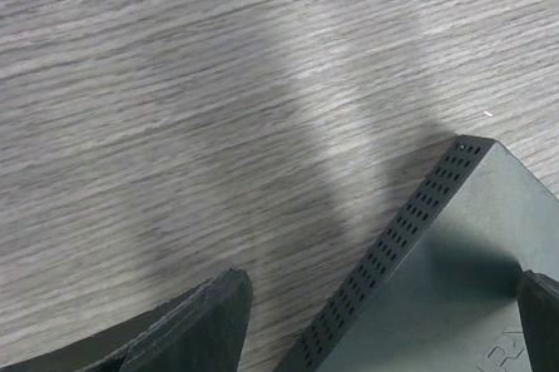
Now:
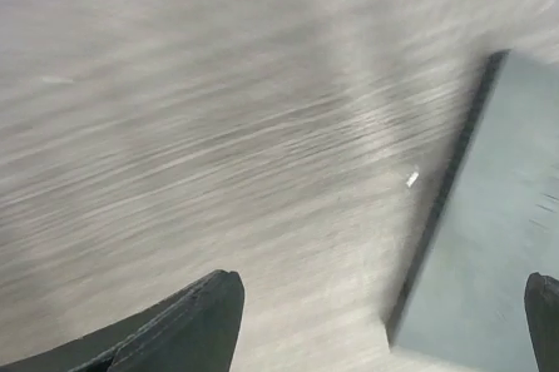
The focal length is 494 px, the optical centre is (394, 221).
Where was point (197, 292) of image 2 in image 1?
on the gripper
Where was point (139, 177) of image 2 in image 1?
out of view
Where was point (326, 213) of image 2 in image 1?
out of view
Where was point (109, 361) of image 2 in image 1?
on the gripper
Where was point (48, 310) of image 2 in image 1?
out of view
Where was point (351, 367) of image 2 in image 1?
out of view
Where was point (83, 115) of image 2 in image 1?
out of view
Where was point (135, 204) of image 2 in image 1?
out of view
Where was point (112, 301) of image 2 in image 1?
out of view
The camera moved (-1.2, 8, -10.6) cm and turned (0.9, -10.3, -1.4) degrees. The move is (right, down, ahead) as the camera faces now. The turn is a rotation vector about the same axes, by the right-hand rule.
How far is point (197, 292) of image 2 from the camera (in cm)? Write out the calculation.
Same point in image 1: it moves with the camera, so can't triangulate
Depth by eye ≈ 12.0 cm
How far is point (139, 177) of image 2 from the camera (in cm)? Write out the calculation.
Same point in image 1: out of view, so can't triangulate
Depth by eye ≈ 25.9 cm
